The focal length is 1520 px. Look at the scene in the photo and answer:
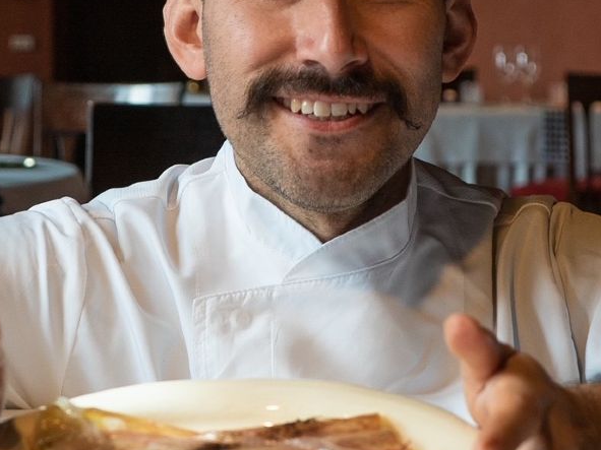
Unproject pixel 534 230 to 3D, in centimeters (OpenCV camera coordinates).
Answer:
(20, 0, 129)

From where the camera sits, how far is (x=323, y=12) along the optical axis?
3.78ft

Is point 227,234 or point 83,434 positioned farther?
point 227,234

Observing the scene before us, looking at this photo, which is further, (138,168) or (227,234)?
(138,168)

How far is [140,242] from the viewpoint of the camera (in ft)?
4.26

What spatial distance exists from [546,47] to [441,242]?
7582 mm

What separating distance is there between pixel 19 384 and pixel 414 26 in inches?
17.2

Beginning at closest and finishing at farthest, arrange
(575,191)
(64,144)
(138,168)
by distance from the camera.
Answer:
(138,168), (575,191), (64,144)

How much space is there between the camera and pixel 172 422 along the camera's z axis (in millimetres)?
905

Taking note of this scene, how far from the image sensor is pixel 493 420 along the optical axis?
758 millimetres

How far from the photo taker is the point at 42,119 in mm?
5704

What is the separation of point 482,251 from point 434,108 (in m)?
0.15

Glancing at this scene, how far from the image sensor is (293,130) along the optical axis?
1.18 metres

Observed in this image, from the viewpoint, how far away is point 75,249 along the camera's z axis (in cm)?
127

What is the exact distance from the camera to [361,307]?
1.24 m

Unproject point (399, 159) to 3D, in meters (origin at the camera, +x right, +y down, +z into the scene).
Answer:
(0.08, -0.05, 1.19)

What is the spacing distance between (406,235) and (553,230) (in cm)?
13

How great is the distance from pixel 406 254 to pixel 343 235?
0.06 m

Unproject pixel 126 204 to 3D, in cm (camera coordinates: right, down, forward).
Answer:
(-15, -2, 132)

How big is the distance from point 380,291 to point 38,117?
451 centimetres

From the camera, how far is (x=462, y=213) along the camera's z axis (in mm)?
1316

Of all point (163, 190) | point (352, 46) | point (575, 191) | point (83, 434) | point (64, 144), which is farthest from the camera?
point (64, 144)
